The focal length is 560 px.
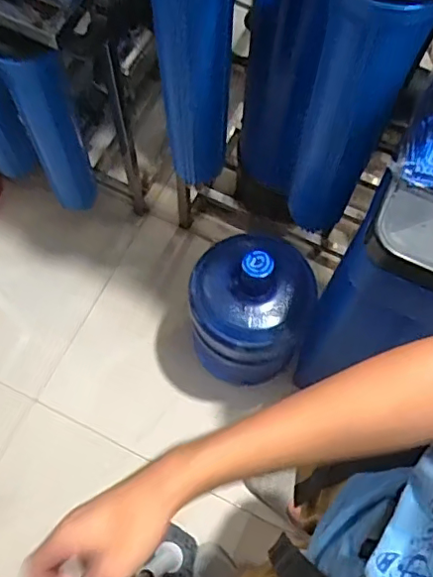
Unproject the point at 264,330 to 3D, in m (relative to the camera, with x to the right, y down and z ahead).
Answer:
(0.094, 0.086, 1.115)

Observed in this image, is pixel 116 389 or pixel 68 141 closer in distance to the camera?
pixel 68 141

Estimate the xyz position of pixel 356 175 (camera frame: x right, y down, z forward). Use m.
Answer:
(0.331, -0.265, 1.359)

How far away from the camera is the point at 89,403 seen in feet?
5.51

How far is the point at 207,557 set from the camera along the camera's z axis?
1.25 m

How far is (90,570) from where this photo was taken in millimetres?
382

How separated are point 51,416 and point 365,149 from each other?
97.7 cm

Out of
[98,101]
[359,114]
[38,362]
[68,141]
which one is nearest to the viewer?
[359,114]

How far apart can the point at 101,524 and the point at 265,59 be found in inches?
44.60

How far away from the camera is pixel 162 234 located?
1.71 meters

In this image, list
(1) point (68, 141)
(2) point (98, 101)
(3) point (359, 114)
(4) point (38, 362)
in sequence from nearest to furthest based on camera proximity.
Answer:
(3) point (359, 114) < (1) point (68, 141) < (2) point (98, 101) < (4) point (38, 362)

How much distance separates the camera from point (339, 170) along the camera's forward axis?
129.8 cm

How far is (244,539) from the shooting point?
1.27 meters

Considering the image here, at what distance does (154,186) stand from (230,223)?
0.25 meters

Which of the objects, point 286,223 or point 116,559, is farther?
point 286,223

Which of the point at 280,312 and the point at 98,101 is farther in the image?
the point at 98,101

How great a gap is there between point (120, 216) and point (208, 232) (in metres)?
0.27

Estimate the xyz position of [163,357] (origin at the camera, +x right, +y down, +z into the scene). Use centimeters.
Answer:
(-14.0, 18.4, 146.6)

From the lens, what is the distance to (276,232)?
1609 mm

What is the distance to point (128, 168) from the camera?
149.9cm

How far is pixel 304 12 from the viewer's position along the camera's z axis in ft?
3.20

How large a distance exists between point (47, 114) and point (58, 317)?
122.7 cm

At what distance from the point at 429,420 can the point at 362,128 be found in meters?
0.87
